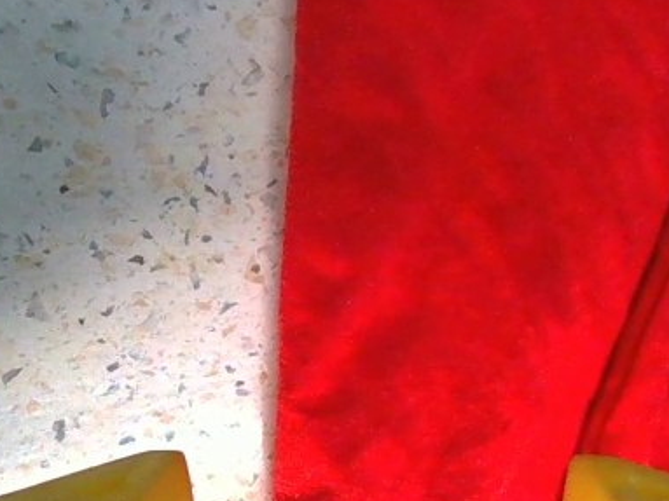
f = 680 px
> is the surface at (390, 126) behind the surface at (659, 273) depth-wise
Nope.
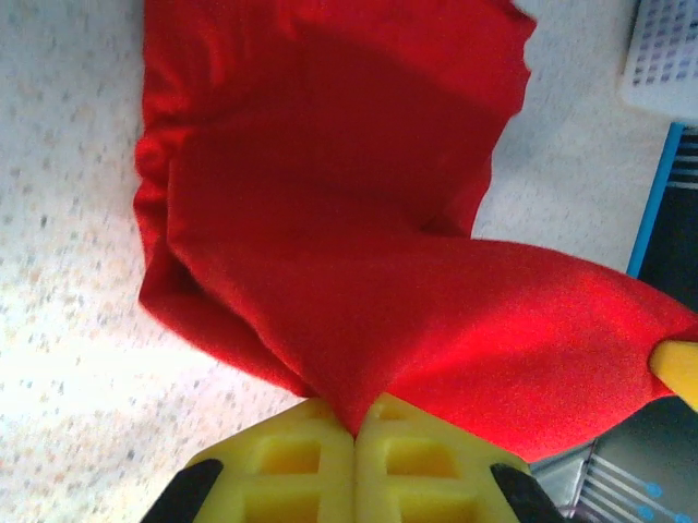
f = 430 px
> is the surface at (280, 452) behind the surface at (108, 185) depth-wise
Nope.
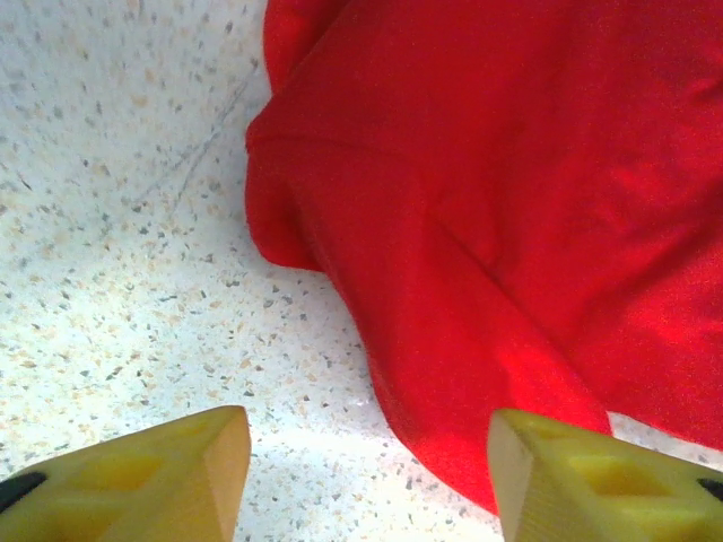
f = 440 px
> is the surface at (92, 419) behind the surface at (652, 351) depth-wise
Nope.
